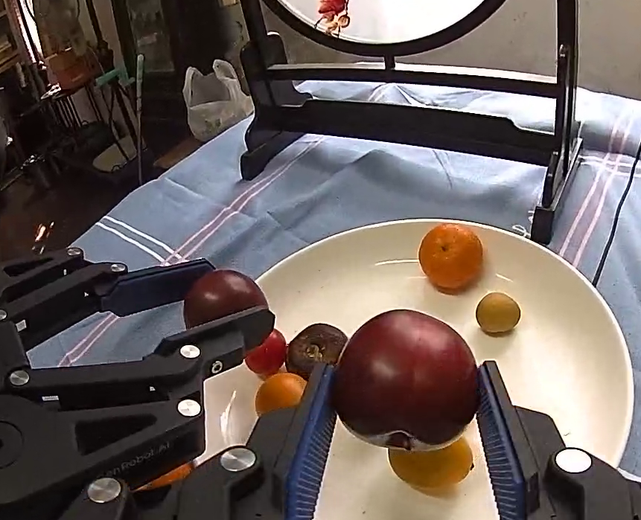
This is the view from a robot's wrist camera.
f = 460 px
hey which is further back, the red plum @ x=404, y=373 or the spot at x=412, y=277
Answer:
The spot at x=412, y=277
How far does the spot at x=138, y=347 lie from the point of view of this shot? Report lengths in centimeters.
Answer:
34.5 cm
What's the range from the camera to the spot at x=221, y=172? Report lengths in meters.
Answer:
0.542 m
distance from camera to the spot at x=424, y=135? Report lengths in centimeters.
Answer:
43.1 cm
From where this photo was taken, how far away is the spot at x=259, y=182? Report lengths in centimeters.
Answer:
50.4 cm
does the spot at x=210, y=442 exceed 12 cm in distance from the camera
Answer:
Yes
